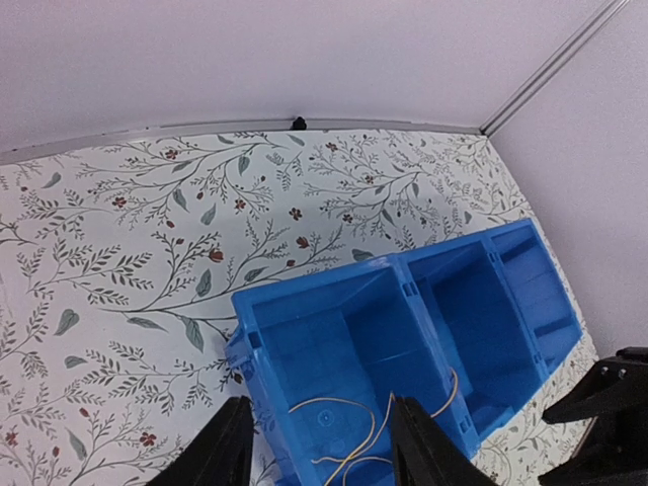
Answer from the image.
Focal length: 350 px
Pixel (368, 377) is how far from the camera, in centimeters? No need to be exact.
It's about 36 centimeters away.

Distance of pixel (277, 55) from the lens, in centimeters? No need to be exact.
Somewhere near 40 centimeters.

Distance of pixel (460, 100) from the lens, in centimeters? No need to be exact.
About 66 centimeters from the camera.

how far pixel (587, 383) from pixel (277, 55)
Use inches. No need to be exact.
Close to 18 inches.

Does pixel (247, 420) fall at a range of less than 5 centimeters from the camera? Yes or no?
No.

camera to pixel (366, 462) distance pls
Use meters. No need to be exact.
It's roughly 0.31 meters from the lens.

